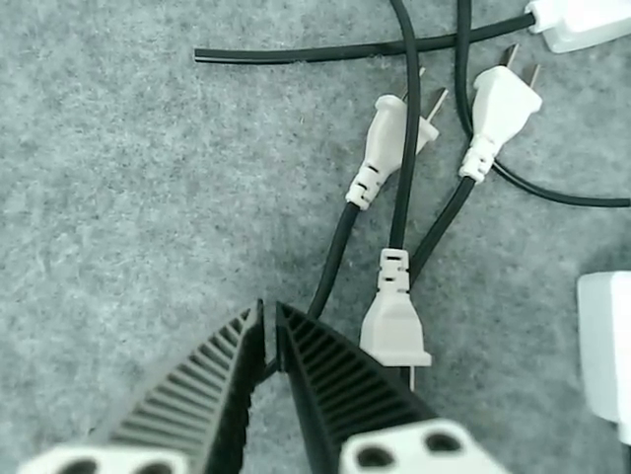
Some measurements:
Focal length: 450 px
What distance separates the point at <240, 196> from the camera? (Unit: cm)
13.8 centimetres

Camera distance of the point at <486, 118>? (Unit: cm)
13.3 centimetres

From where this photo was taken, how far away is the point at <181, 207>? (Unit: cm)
13.6 centimetres

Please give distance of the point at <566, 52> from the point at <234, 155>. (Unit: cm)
10.9 centimetres

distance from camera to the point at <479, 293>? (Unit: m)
0.141 metres

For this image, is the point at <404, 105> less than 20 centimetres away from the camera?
Yes

